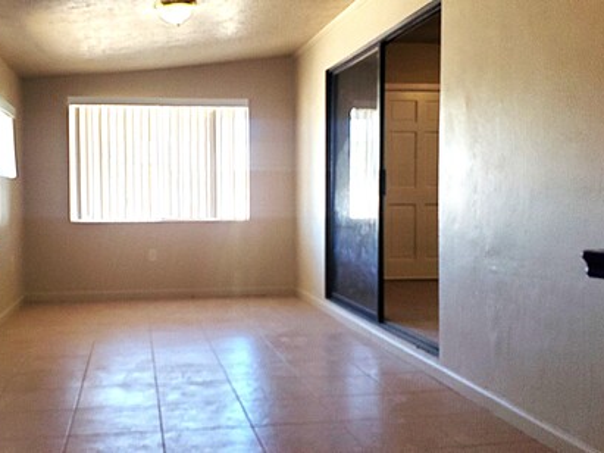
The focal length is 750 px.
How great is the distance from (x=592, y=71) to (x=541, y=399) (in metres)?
1.19

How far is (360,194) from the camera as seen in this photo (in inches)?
200

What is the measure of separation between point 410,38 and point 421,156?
1.16 metres

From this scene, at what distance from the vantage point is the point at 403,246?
751cm

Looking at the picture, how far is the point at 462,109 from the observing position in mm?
3464

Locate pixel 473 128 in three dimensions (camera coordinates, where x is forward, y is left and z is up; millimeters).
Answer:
(3332, -758, 432)

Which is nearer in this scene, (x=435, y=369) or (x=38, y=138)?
(x=435, y=369)

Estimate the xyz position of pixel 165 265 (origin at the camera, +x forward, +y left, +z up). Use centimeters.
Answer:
(677, 125, -36)

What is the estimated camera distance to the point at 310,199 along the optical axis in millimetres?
6299

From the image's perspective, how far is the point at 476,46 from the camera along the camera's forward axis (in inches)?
130

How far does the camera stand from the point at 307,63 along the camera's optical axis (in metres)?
6.35

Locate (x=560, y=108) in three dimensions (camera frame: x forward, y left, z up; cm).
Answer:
(264, -90, 41)

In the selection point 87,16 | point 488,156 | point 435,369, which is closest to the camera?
point 488,156

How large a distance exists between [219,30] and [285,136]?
1.66 meters

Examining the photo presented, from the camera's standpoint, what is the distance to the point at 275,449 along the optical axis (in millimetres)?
2717

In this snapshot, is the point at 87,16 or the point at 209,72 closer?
the point at 87,16

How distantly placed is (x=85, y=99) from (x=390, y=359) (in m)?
3.85

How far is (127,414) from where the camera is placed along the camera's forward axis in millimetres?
3106

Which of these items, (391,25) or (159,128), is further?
(159,128)

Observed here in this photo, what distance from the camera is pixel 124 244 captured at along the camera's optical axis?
263 inches

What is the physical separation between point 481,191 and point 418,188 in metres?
4.29

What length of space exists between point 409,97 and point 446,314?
13.8 ft

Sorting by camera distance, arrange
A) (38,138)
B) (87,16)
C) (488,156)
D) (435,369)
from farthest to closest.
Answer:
(38,138) > (87,16) > (435,369) > (488,156)
